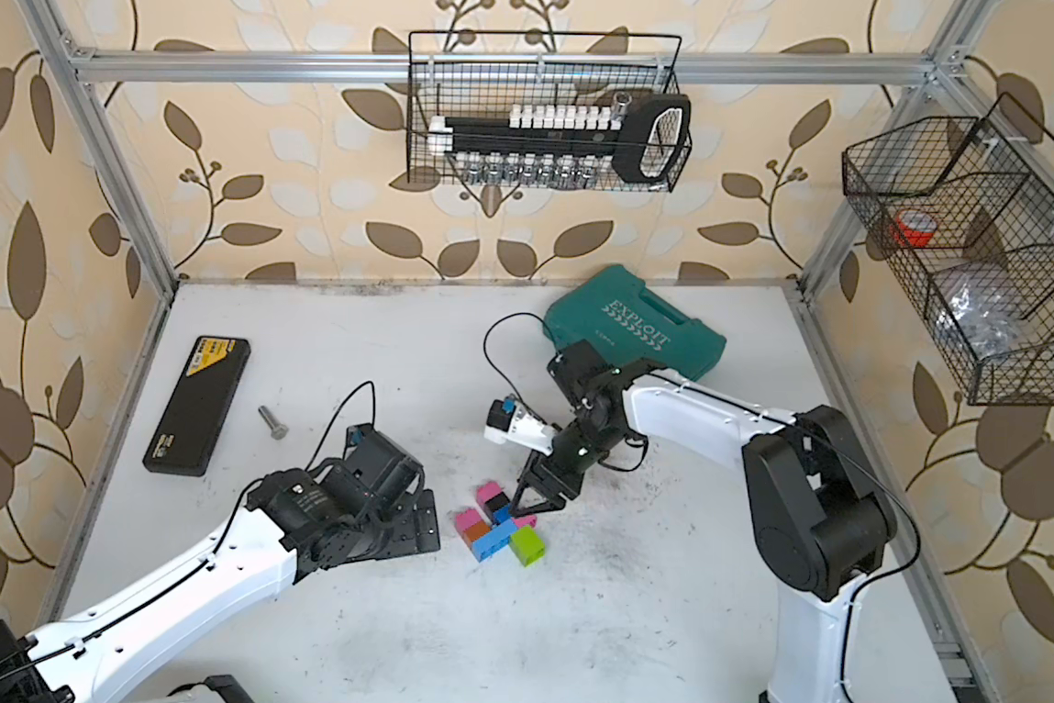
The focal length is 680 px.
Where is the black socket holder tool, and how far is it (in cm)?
(644, 139), 85.3 cm
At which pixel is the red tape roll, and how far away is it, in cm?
(915, 226), 81.6 cm
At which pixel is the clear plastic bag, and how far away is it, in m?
(976, 301), 0.731 m
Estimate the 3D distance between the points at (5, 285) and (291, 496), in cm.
53.9
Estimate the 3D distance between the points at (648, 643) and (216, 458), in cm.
65.2
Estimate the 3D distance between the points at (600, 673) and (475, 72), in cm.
79.3
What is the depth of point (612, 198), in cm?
112.2
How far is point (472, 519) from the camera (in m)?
0.92
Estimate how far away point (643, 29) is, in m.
0.92
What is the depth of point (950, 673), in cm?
82.5
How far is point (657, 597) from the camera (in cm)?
87.4
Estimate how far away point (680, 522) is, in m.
0.94
